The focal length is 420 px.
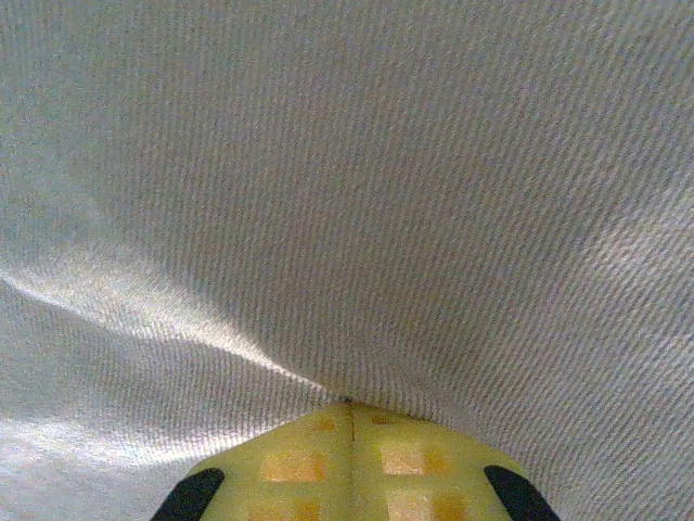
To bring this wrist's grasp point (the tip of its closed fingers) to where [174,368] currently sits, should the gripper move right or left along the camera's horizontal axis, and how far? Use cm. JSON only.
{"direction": "left", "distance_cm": 4.2}

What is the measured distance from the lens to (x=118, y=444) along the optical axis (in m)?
0.113

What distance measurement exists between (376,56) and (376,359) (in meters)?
0.055

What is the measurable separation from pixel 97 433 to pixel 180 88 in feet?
0.313

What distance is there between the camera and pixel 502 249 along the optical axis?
0.237 ft

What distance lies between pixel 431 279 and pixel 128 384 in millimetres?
80

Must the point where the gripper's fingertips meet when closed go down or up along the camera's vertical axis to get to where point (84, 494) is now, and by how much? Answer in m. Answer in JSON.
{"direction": "down", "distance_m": 0.036}

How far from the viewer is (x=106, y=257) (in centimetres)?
8.9

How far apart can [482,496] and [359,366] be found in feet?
0.116

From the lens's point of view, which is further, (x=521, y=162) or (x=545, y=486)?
(x=545, y=486)

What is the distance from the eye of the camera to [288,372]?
9.2 centimetres

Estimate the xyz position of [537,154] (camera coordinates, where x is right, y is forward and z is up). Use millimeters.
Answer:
(29, 65, 16)

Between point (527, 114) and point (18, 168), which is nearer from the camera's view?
point (527, 114)

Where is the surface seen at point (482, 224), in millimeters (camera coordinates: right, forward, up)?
(22, 71, 6)

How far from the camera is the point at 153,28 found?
0.068m

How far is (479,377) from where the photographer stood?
83 mm

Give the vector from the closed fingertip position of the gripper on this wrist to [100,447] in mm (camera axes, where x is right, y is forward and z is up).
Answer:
(-70, 22, -16)

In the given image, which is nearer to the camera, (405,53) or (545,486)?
(405,53)

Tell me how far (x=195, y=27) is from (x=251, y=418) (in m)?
0.081

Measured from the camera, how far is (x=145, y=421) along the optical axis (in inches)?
4.28

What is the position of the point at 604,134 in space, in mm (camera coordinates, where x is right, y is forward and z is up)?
(38, 62, 19)

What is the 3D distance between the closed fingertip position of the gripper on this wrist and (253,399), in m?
0.024

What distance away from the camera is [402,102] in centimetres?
6.6

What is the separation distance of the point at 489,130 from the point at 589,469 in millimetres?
73

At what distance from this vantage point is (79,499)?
13.0 cm
